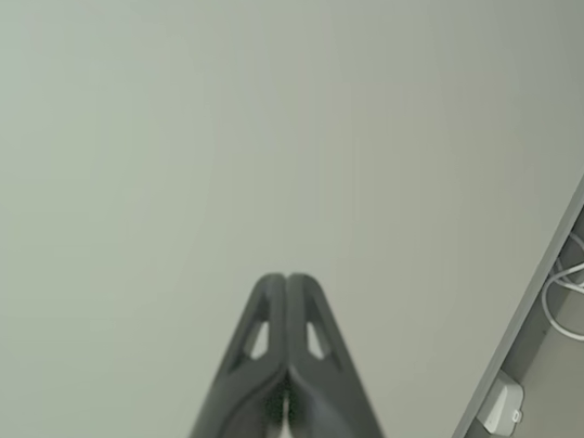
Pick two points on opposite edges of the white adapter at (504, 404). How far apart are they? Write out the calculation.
Physical span ≈ 9.5 cm
Edge pixels: (491, 433), (515, 382)
Apparent span = sqrt((515 - 491)^2 + (433 - 382)^2) = 56 px
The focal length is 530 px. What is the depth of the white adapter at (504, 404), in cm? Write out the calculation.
Distance = focal length * physical span / apparent span = 530 * 9.5 / 56 = 89.9 cm
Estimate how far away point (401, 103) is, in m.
0.65
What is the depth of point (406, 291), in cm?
78.1
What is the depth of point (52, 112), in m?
0.64
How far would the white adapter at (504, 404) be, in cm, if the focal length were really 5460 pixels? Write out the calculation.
Distance = focal length * physical span / apparent span = 5460 * 9.5 / 56 = 926.2 cm
